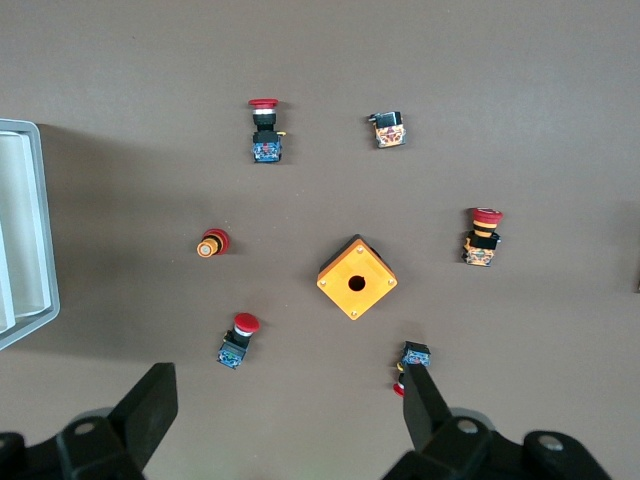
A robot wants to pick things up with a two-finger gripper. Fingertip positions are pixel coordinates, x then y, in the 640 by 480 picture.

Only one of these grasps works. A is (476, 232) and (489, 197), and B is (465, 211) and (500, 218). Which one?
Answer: B

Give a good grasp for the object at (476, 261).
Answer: [[459, 232], [501, 238]]

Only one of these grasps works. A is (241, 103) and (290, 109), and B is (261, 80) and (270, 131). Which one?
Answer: A

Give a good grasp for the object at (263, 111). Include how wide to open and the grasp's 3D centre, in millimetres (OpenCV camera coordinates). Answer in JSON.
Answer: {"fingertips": [[248, 131], [288, 130]], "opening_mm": 52, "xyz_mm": [-71, -147, 501]}

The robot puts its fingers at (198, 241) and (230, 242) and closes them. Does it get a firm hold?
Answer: Yes

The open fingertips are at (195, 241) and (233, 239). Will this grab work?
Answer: Yes

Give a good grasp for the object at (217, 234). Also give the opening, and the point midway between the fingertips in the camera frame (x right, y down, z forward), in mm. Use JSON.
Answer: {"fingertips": [[201, 228], [226, 258]], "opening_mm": 52, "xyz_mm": [-150, -1, 535]}

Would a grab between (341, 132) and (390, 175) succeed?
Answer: No

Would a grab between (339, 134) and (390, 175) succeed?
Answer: No

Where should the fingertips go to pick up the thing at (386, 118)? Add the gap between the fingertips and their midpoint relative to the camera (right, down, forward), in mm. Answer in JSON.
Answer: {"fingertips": [[366, 136], [408, 123]], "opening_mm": 55, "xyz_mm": [83, -147, 495]}

